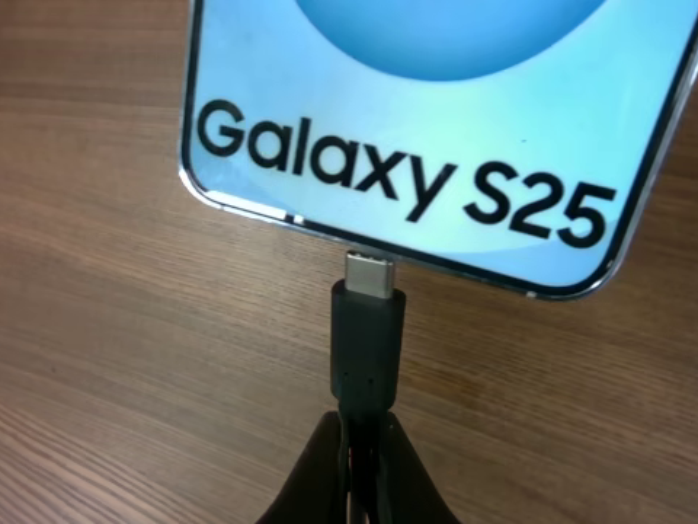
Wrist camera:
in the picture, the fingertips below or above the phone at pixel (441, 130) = Below
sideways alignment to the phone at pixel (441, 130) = Right 0.011 meters
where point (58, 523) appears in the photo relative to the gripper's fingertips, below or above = Below
